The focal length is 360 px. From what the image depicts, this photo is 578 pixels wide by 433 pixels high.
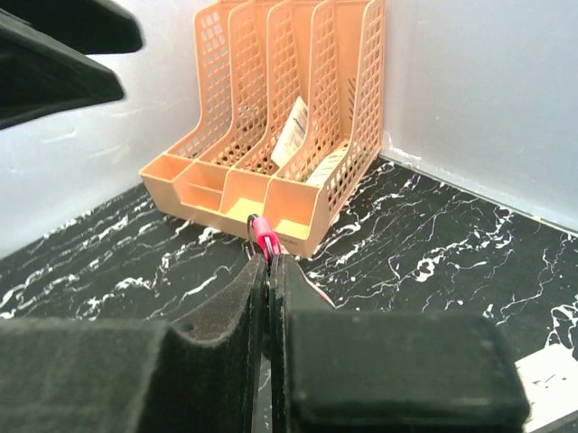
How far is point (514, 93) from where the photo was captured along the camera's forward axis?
1.575 feet

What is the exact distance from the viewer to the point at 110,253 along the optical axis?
0.605 m

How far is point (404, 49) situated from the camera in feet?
1.875

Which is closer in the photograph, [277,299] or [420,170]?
[277,299]

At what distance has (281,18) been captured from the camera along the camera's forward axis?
591 millimetres

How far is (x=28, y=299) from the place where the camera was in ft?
1.827

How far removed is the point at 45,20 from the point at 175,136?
652 mm

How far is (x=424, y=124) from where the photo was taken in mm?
613

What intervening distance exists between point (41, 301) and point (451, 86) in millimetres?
717

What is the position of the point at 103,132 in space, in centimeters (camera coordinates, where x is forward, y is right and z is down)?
(69.5, -36.7, -17.3)

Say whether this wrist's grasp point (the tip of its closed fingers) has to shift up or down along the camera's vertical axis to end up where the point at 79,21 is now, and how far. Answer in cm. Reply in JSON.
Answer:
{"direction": "up", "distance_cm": 11.1}

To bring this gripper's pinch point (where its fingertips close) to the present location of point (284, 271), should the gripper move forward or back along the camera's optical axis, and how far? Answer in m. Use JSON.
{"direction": "back", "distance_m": 0.033}

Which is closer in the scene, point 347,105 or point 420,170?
point 420,170

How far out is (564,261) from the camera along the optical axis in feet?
1.493

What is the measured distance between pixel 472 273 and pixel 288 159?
0.317 m

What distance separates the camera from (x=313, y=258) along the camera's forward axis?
1.726 feet

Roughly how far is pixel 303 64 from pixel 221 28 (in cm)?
17.7

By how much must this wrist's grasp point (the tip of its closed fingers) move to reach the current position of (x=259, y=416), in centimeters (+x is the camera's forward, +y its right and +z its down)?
(22.5, -2.4, 19.2)

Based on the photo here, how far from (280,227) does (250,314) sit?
1.605 ft

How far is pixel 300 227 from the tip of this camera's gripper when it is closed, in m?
0.425

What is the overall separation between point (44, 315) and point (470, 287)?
0.605 metres

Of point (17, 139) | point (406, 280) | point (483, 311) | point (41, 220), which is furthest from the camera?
point (41, 220)

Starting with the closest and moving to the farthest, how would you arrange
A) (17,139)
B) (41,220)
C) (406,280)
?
(406,280) → (17,139) → (41,220)

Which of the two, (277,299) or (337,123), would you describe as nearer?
(277,299)

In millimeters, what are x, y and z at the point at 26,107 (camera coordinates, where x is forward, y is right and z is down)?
(120, -90, -38)

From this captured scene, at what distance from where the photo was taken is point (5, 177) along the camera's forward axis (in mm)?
626

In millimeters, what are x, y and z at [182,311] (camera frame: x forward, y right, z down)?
(491, -148, 127)
